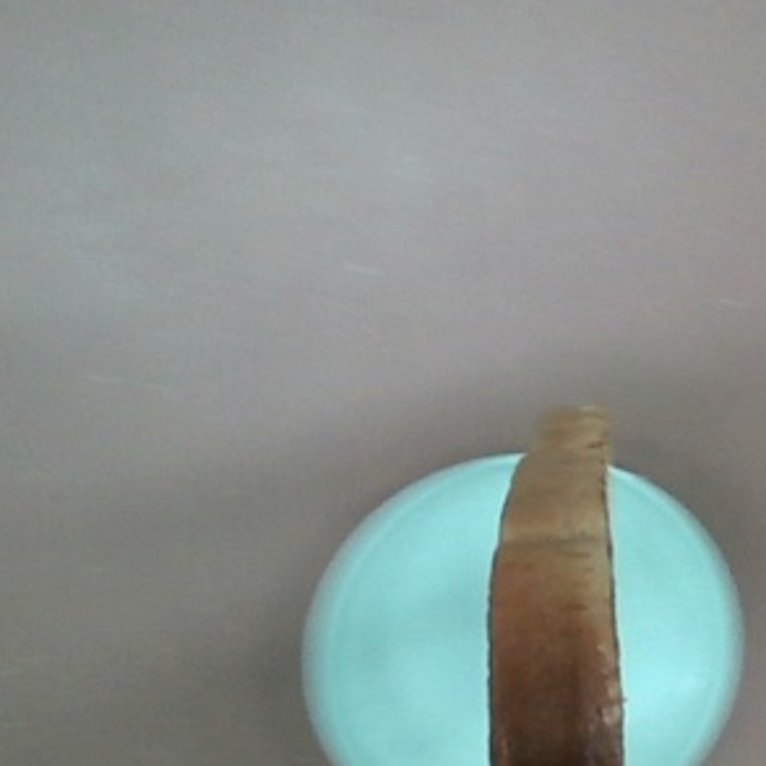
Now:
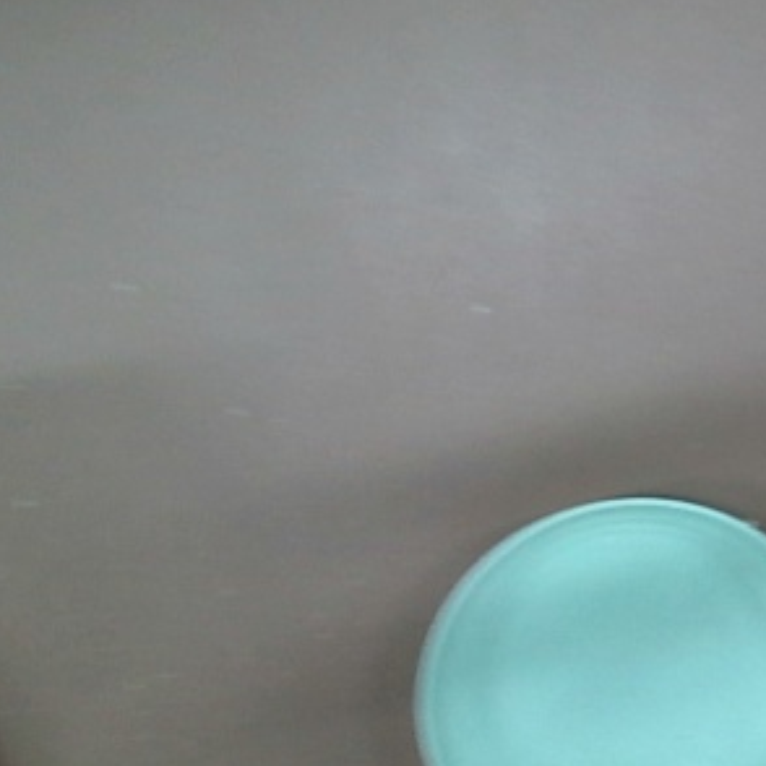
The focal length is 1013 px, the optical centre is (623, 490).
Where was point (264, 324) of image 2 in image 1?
[129, 284]
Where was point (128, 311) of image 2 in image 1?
out of view
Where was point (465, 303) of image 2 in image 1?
[343, 261]
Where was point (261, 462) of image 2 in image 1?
[132, 430]
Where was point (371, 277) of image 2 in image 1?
[243, 235]
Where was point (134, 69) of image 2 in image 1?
out of view
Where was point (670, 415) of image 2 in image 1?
[555, 371]
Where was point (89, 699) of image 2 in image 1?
out of view
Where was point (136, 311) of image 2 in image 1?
out of view
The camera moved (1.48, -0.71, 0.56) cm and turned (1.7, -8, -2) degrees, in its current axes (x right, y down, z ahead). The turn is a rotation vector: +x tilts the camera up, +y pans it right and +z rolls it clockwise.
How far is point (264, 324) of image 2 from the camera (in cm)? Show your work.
Match in image 1: (129, 284)
Lens distortion: small
Without the rotation = (129, 284) rotated by (-1.7, 8, 2) degrees = (302, 312)
Disparity in x = 302 - 264 = 38 px
Pixels from centre = 302 - 623 = -321 px
Depth = (focal length * move right - pixels from centre * move ahead) / disparity = (1013 * 1.48 - (-321) * 0.56) / 38 = (1499.24 - (-179.76)) / 38 = 1679 / 38 = 44.2 cm
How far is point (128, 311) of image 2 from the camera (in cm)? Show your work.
Match in image 1: out of view, so can't triangulate
Estimated depth ~ 44.6 cm
